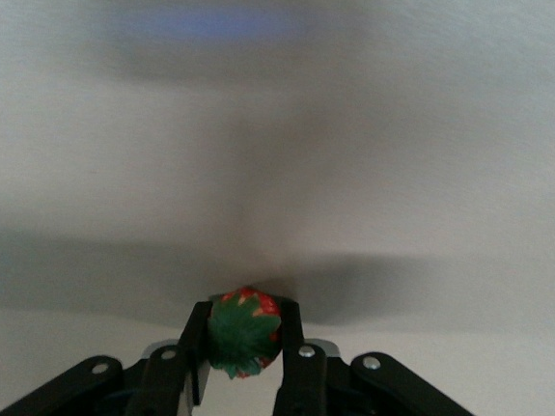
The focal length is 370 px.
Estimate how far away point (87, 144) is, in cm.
12.8
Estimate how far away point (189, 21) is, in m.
0.108
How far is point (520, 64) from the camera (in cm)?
10.6
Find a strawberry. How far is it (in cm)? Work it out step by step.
Position in the image: (244, 318)
Edge pixels: (242, 288), (247, 375)
Span in pixels = √((247 - 242)² + (375 - 288)²) = 87 px
Actual span ≈ 3.1 cm
Distance from the camera = focal length · actual span / span in pixels = 370 · 3.1 / 87 = 13.2 cm
